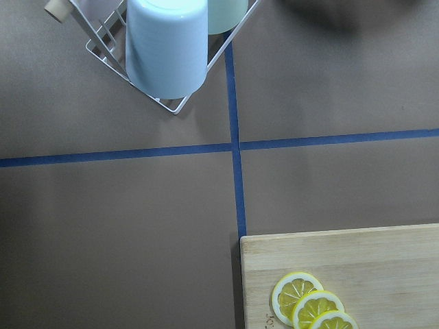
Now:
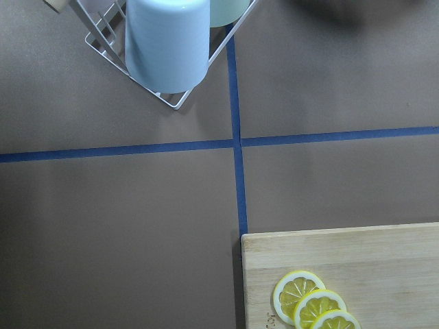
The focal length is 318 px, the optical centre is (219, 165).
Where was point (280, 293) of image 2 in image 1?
[279, 294]
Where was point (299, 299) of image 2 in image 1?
[297, 300]
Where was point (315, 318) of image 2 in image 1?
[314, 319]
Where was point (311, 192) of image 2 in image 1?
[309, 194]
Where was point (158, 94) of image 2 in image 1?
[158, 99]
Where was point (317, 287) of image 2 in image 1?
[315, 288]
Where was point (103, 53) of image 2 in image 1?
[103, 60]
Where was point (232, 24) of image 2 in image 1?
[230, 31]
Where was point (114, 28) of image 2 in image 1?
[115, 35]
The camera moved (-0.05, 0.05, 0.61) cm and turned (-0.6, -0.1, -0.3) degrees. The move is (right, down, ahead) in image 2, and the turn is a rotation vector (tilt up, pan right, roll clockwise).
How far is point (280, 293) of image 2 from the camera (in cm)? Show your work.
Match in image 1: (279, 294)
Lens distortion: small
With the camera's turn undone = (279, 294) rotated by (0.6, 0.1, 0.3) degrees = (279, 290)
Shift in y = 290 − 293 = -3 px, too small to triangulate
Estimated depth ≈ 34.5 cm
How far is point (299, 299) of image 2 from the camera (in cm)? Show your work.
Match in image 1: (297, 300)
Lens distortion: small
With the camera's turn undone = (297, 300) rotated by (0.6, 0.1, 0.3) degrees = (297, 297)
Shift in x = 297 − 299 = -2 px, too small to triangulate
Estimated depth ≈ 34.4 cm
